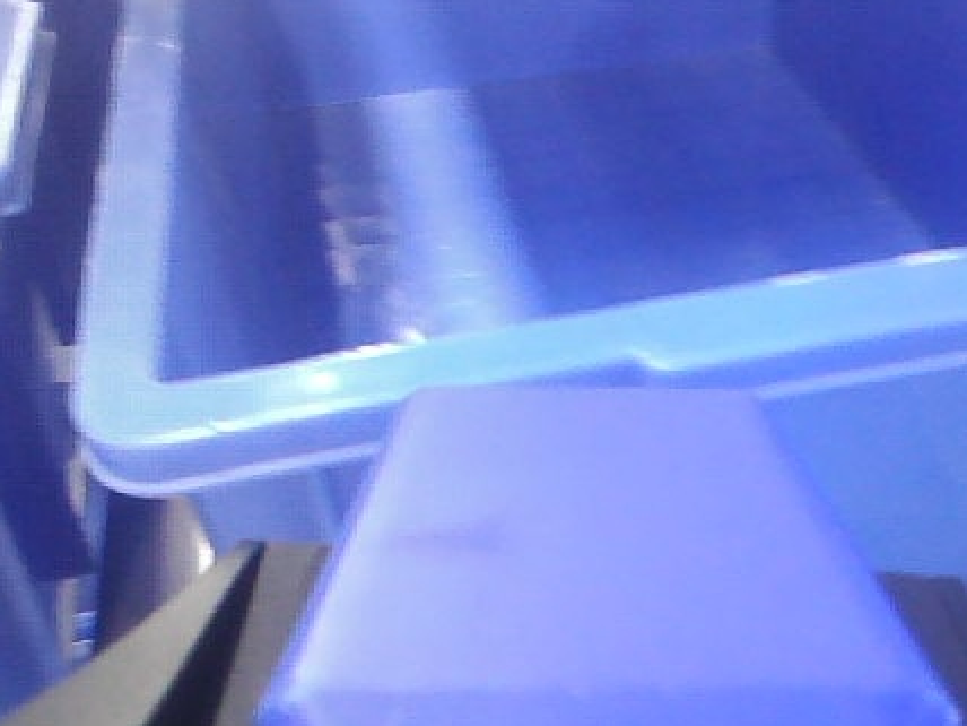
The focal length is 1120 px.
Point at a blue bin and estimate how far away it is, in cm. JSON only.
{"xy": [604, 702], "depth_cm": 7.1}
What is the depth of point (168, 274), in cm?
26.6
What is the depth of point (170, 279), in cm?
26.8
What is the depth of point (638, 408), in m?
0.108
